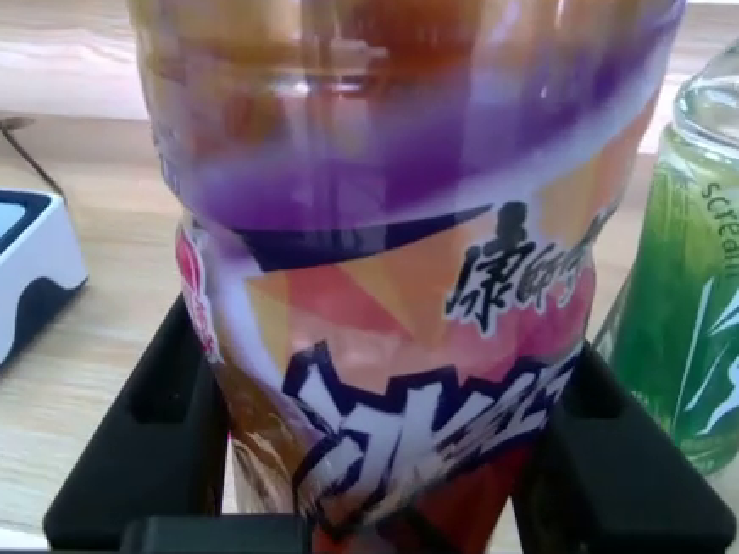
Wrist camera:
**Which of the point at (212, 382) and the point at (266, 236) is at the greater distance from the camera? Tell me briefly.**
The point at (212, 382).

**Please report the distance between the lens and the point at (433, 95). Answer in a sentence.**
I'd estimate 0.054 meters.

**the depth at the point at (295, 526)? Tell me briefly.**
Looks like 0.062 meters.

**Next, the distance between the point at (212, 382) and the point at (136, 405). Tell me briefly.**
Roughly 0.012 meters in a straight line.

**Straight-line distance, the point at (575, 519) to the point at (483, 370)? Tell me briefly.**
Best guess: 0.023 meters.

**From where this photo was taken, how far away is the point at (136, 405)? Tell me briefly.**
Estimated at 0.081 meters.

